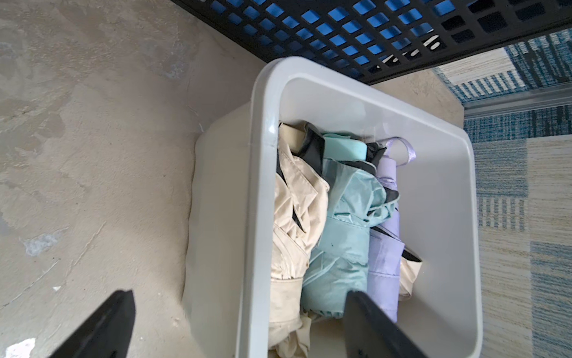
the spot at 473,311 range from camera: 12.5 inches
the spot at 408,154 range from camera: 11.9 inches
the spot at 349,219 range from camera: 10.2 inches
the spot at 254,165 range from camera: 5.7 inches
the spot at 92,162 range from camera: 8.0 inches
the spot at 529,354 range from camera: 24.6 inches
